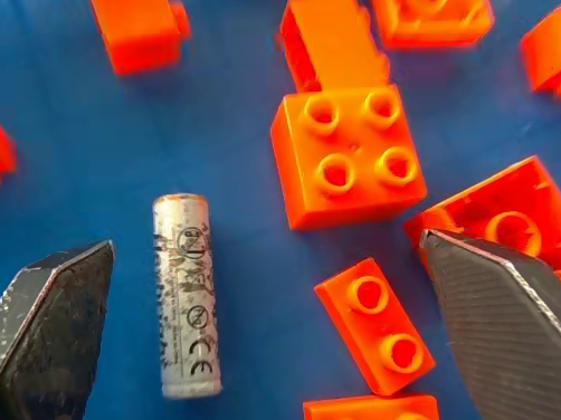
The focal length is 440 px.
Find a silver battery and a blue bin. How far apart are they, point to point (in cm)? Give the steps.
Silver battery: pixel (186, 294), depth ~ 10.4 cm
Blue bin: pixel (8, 51), depth ~ 12.6 cm
Gap across the image ~ 8.6 cm
Depth gap = 12.6 - 10.4 = 2.2 cm
Straight-line distance = sqrt(gap across the image**2 + depth gap**2) = sqrt(8.6**2 + 2.2**2) = 8.9 cm
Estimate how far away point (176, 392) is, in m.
0.096
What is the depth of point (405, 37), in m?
0.131
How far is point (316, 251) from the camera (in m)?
0.118
